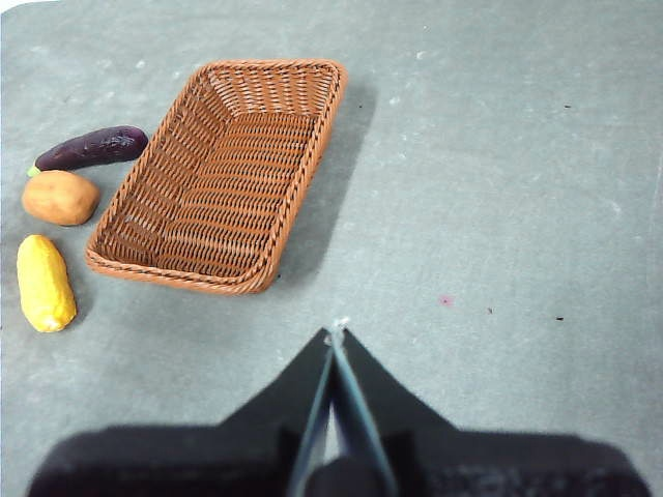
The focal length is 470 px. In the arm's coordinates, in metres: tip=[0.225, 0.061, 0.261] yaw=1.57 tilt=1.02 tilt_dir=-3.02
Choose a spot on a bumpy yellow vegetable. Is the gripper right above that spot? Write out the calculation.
Bumpy yellow vegetable: pixel (45, 283)
Where the gripper would land: (403, 490)
Gap right in the picture ~ -0.331 m
Gap up in the picture ~ 0.182 m
Picture right, in the arm's axes = (cos(yaw), sin(yaw)) = (cos(1.57), sin(1.57)) = (0.001, 1.000)
Picture up, in the arm's axes = (-sin(yaw), cos(yaw)) = (-1.000, 0.001)
Move = gap right * picture right + gap up * picture up = -0.331 * (0.001, 1.000) + 0.182 * (-1.000, 0.001) = (-0.182, -0.331) m
Target = tip + move = (0.225, 0.061) + (-0.182, -0.331) = (0.043, -0.270) m
Distance to move = sqrt((-0.182)**2 + (-0.331)**2) = 0.378 m
Lined up (within 0.02 m)? 0.378 >= 0.02, so no
